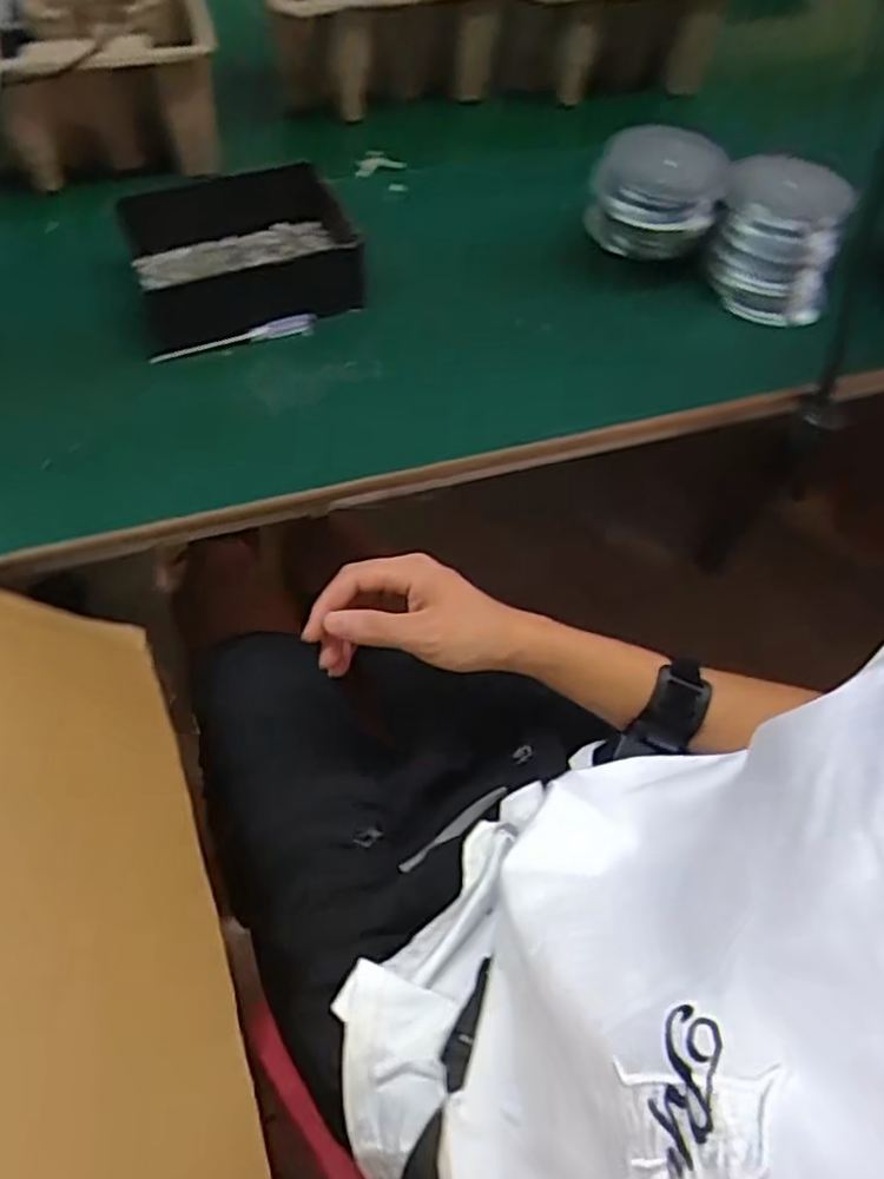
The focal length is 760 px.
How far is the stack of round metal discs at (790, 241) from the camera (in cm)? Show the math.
Opposite edges: (803, 159), (753, 324)
Physical span ≈ 14.0 cm
Span in the image = √((803 - 753)² + (324 - 159)²) = 172 px
Distance = focal length × physical span / span in the image = 760 × 14.0 / 172 = 61.9 cm
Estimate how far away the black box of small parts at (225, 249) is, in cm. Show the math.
Opposite edges: (137, 282), (358, 233)
Physical span ≈ 17.5 cm
Span in the image = √((358 - 137)² + (282 - 233)²) = 226 px
Distance = focal length × physical span / span in the image = 760 × 17.5 / 226 = 58.8 cm
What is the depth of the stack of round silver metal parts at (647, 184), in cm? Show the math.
Opposite edges: (588, 192), (725, 192)
Physical span ≈ 11.4 cm
Span in the image = 725 - 588 = 137 px
Distance = focal length × physical span / span in the image = 760 × 11.4 / 137 = 63.2 cm
